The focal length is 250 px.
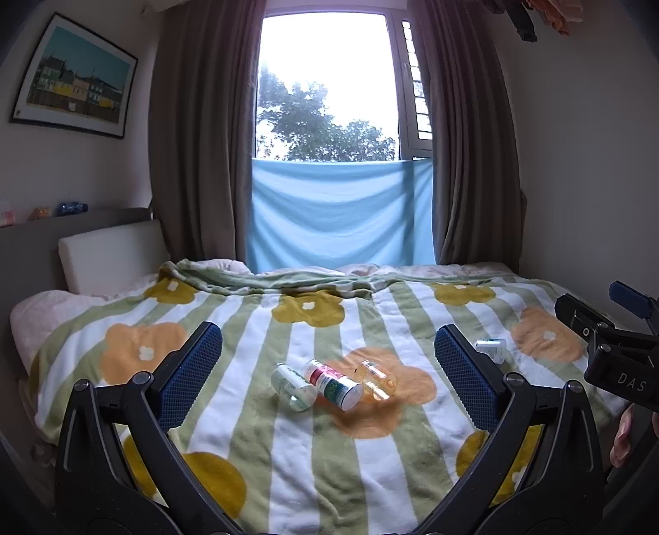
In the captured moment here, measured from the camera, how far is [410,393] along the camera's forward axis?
1.433 ft

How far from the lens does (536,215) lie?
1042 mm

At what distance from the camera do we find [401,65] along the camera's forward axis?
1227 millimetres

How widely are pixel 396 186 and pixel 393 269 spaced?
52.1 cm

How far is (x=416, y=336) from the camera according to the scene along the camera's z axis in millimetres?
653

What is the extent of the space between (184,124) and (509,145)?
1810 mm

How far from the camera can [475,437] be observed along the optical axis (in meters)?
0.288

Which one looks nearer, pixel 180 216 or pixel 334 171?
pixel 180 216

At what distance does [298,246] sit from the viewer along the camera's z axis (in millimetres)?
1404

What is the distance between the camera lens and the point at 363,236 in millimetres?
1413

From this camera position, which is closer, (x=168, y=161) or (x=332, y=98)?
(x=168, y=161)

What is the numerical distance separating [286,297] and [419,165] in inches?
41.45

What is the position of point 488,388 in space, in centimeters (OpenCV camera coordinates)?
(5.2, 4.5, 6.3)

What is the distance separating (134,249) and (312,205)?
94.7 centimetres

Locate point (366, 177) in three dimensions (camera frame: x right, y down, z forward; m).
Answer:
(0.202, -0.417, 1.358)

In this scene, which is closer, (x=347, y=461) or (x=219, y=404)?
(x=347, y=461)

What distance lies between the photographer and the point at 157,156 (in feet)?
3.490

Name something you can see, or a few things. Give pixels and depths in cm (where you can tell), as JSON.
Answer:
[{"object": "blue cloth", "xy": [341, 214], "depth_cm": 138.5}, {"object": "flowered blanket", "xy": [329, 452], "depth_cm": 31.1}, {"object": "white-and-blue cup", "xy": [489, 349]}, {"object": "clear amber cup", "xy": [378, 380]}, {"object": "red-and-green labelled cup", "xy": [333, 383], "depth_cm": 42.5}, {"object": "pale green cup", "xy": [293, 387], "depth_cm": 40.7}]
